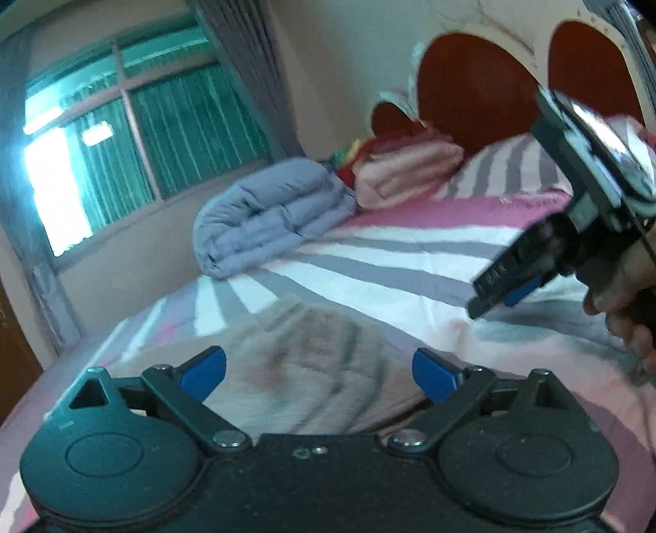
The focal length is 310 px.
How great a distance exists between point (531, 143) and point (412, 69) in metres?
0.773

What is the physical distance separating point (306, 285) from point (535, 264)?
40.1 centimetres

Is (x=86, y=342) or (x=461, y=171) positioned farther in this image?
(x=86, y=342)

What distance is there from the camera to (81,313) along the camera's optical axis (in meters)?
1.331

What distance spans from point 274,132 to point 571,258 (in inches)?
70.84

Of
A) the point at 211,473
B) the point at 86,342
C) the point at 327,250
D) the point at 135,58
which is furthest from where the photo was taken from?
the point at 135,58

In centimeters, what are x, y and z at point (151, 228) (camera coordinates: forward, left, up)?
(151.9, 98.4, 26.8)

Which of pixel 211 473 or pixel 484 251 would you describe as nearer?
pixel 211 473

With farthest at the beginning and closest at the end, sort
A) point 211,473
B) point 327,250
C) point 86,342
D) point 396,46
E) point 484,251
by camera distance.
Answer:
point 396,46 > point 86,342 > point 327,250 > point 484,251 > point 211,473

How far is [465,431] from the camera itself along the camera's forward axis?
0.058m

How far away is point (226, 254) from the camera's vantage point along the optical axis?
2.890 feet

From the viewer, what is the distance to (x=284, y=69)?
1.684 m

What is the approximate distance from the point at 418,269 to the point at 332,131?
1.812 m

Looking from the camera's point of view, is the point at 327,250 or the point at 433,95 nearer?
the point at 327,250

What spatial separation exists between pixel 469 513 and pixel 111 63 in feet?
8.058

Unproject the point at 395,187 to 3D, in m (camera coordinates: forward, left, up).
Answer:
(0.991, -0.246, 0.303)

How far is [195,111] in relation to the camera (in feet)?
5.336

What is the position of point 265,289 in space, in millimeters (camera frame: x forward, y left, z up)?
(604, 119, -27)

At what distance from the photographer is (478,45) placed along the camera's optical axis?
28.89 inches

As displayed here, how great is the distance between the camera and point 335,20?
126.0 centimetres

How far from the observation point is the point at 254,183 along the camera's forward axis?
89.8cm

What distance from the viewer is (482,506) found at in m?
0.036

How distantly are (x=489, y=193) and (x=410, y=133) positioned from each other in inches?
22.11
